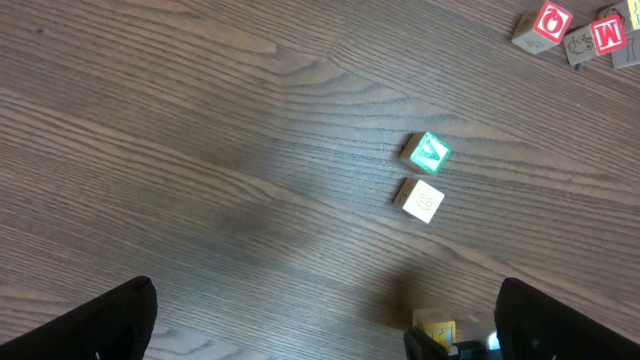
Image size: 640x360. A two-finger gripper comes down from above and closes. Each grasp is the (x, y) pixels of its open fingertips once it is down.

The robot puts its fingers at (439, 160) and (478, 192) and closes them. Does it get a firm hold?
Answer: No

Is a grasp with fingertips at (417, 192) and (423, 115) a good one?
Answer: No

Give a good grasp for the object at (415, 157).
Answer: [[382, 153], [457, 155]]

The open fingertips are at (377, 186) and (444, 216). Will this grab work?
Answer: Yes

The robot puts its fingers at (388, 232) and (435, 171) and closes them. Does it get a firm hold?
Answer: No

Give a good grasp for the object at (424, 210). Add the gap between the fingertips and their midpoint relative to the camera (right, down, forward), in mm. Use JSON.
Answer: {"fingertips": [[383, 206], [442, 188]], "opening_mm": 61, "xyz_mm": [88, 16, 311]}

